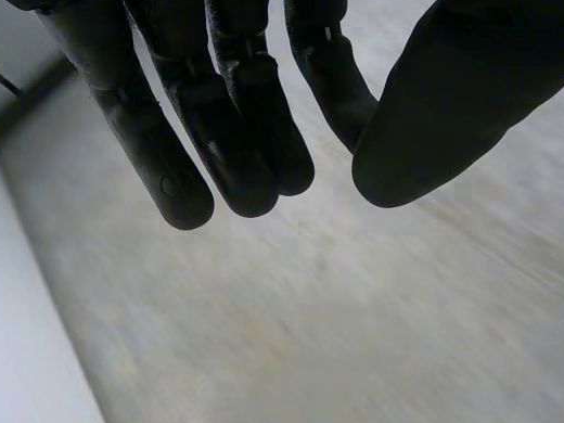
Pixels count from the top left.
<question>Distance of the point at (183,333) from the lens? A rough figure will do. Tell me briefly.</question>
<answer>The range from the camera to the point at (183,333) is 67 centimeters.</answer>
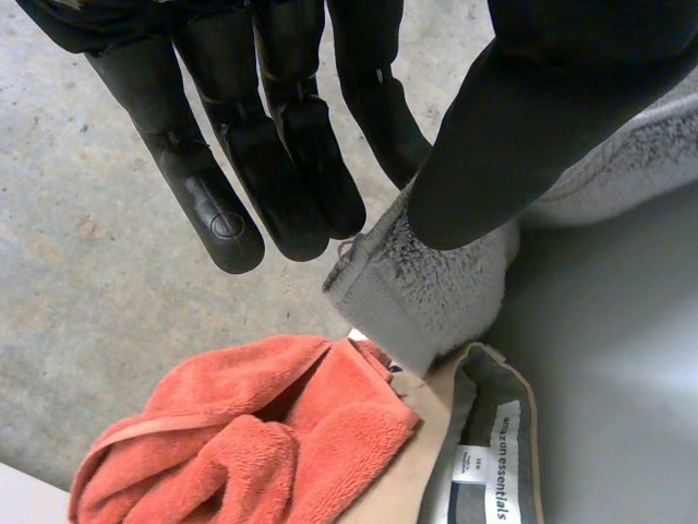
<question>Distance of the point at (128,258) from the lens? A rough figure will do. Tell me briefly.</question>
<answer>The range from the camera to the point at (128,258) is 61 centimeters.</answer>
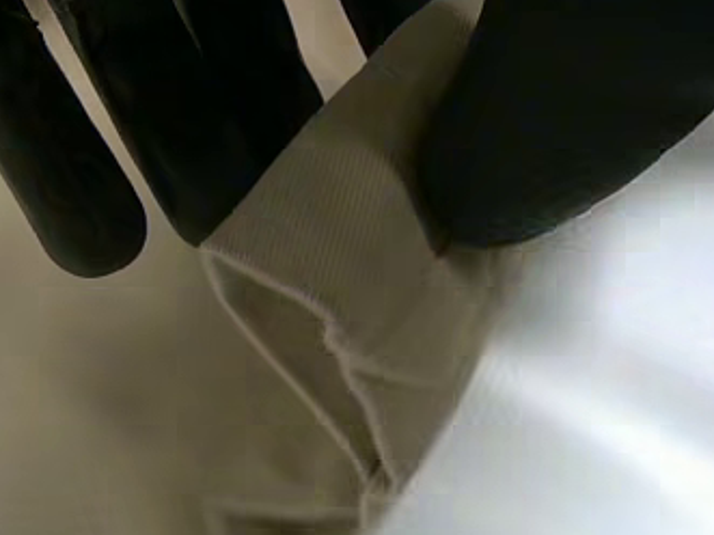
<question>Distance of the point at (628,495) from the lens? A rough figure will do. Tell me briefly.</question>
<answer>The range from the camera to the point at (628,495) is 22 centimeters.</answer>
